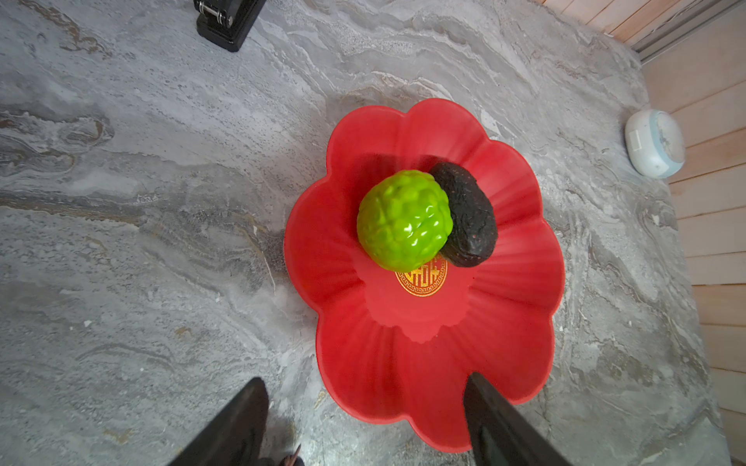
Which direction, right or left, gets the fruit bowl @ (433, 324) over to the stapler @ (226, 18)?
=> Left.
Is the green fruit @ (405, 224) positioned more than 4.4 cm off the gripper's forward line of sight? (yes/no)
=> No.
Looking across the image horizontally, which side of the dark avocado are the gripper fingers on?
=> Left.
